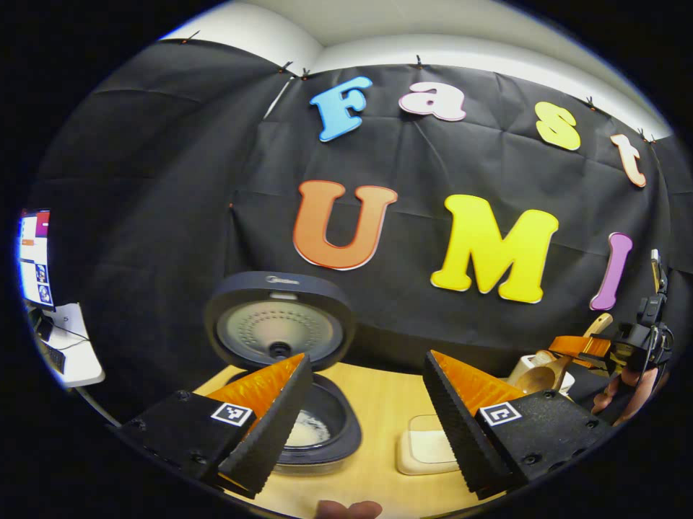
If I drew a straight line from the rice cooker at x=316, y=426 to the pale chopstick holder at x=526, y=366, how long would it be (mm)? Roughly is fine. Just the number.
539

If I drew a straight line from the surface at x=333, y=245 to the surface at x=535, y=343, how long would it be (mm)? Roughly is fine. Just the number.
692

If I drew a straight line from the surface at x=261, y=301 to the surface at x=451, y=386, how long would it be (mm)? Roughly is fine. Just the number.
217

